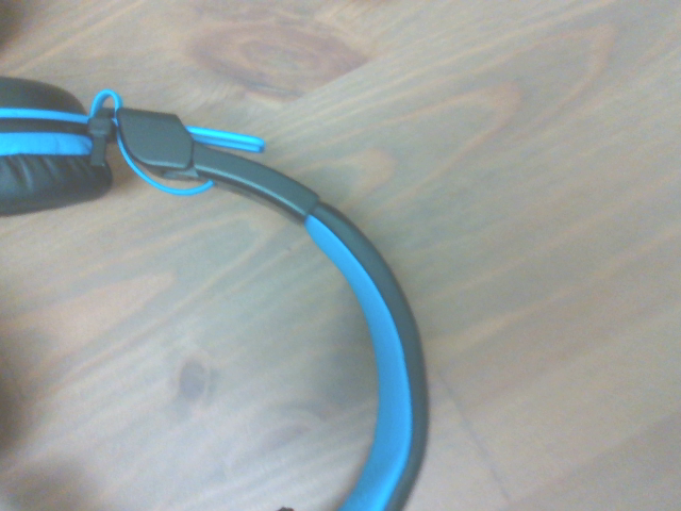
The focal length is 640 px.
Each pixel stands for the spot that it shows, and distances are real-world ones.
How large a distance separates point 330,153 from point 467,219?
0.049 meters

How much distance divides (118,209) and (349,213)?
0.245 ft

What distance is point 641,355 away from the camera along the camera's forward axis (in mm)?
201

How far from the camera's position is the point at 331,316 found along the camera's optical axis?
0.204 meters

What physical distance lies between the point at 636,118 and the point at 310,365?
0.430ft

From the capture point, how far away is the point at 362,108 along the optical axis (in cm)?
21.3

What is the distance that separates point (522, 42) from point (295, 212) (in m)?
0.101

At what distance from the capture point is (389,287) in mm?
178

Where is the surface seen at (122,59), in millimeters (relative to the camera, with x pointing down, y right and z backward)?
(-63, -72, -215)

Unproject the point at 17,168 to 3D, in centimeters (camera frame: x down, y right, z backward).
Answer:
(-1.9, -7.6, -15.3)

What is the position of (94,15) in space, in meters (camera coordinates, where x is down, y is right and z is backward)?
(-0.078, -0.082, -0.216)

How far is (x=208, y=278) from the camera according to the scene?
0.677 feet

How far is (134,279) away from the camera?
0.207 meters

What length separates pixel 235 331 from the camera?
20.4 cm

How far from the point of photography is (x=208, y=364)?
203 millimetres

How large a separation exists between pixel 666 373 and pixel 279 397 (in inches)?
4.71

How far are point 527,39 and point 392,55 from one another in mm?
44

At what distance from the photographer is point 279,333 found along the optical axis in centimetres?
20.4
